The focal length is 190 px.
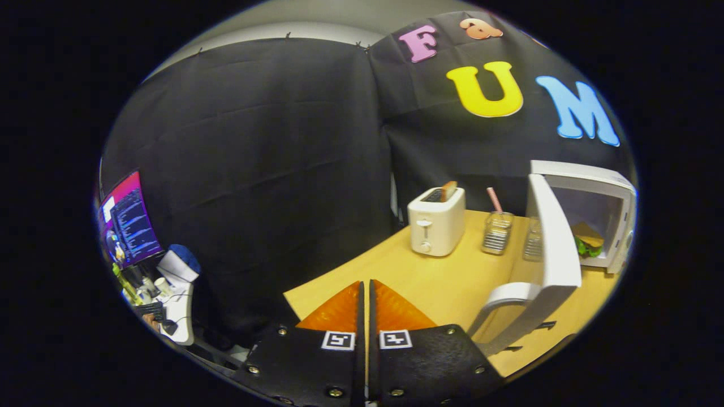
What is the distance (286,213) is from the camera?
719 millimetres

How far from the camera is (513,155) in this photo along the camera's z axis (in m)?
0.502

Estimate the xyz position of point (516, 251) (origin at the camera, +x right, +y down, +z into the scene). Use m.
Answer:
(0.409, 0.129, 0.373)

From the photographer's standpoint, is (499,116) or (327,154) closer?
(499,116)

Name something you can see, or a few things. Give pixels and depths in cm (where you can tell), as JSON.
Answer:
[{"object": "monitor", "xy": [126, 221]}, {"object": "small wire basket", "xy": [497, 232]}, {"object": "food", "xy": [589, 240]}, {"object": "wooden table", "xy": [430, 282], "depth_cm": 39.0}, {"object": "toaster", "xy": [435, 222], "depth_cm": 43.4}, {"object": "striped straw", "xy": [495, 199], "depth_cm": 46.2}]

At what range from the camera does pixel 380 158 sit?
36.70 inches

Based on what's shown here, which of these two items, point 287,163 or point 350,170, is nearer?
point 287,163

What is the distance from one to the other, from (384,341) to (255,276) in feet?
2.744

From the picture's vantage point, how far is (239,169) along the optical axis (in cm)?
57.1

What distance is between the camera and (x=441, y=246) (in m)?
0.456

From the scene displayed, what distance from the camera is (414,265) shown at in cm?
47.4

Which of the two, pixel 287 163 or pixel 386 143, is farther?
pixel 386 143

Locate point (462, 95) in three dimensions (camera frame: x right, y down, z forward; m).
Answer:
(0.401, -0.554, 0.552)

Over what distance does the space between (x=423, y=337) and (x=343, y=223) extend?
2.713 feet

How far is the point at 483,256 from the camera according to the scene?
417mm

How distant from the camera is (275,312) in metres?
0.732

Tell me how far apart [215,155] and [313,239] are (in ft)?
1.970

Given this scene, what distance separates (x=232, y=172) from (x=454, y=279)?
32.28 inches
